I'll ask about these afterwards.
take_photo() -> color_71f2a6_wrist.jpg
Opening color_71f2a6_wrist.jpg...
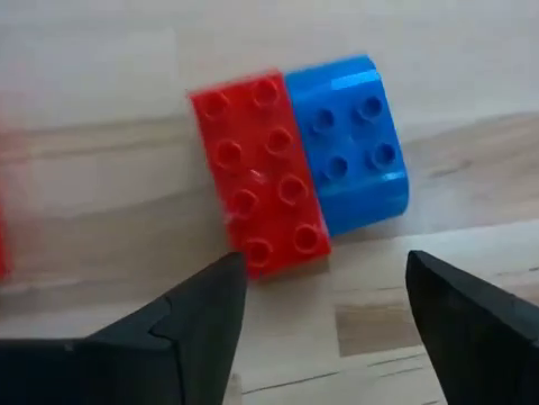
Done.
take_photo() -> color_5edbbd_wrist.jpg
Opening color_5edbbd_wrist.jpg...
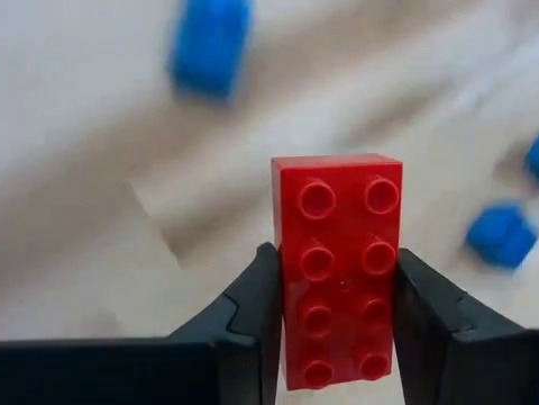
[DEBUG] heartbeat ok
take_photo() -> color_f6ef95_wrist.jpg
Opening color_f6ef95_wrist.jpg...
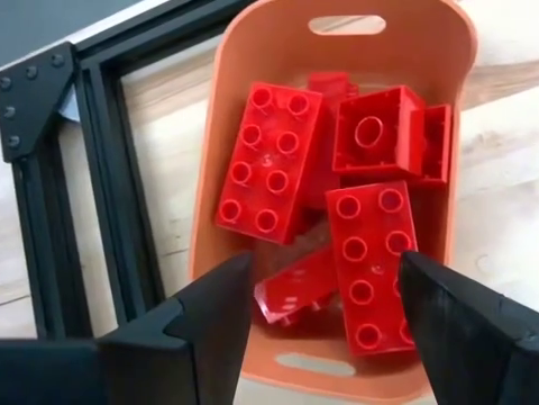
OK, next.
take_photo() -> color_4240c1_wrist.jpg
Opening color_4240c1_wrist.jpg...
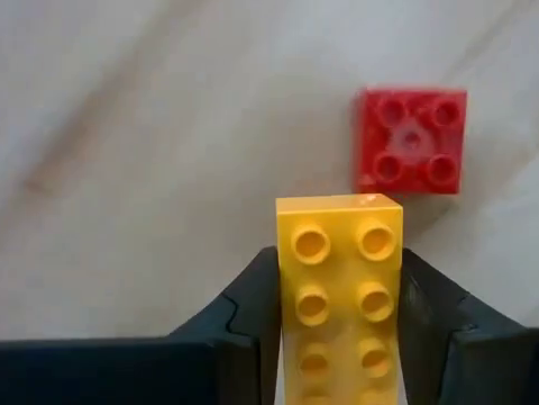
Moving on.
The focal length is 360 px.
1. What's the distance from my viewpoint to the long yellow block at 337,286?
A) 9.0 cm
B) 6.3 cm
A
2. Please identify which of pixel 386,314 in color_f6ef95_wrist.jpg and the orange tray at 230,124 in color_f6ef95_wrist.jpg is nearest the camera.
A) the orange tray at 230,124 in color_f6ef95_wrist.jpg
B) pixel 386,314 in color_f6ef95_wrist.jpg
B
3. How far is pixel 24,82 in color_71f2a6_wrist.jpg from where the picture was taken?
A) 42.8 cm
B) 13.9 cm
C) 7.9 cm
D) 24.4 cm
B
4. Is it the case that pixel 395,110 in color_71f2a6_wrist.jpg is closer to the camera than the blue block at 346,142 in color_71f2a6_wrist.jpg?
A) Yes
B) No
B
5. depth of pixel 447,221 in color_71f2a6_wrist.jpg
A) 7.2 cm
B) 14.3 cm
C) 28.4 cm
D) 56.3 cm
B
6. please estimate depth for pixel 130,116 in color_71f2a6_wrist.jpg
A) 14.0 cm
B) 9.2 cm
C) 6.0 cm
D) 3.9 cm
A
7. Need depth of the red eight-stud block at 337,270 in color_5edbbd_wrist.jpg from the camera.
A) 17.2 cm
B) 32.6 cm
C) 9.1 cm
C
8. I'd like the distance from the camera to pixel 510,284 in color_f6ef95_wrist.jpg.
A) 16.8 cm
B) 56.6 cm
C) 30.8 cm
A
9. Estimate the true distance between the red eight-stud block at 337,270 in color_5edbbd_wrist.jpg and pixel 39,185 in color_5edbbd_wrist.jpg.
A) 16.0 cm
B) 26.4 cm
A
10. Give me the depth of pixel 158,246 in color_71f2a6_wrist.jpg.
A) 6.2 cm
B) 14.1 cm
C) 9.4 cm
B
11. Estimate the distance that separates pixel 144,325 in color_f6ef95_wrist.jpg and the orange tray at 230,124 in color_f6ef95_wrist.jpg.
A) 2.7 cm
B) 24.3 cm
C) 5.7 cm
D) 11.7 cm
D
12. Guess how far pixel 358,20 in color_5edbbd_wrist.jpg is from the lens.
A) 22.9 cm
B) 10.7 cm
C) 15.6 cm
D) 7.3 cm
A
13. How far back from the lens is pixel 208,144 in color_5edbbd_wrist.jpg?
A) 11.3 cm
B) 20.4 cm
B
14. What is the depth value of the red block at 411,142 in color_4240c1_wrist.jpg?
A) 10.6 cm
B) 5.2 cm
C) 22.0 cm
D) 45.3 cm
A
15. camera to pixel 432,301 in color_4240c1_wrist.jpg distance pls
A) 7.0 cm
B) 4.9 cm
A
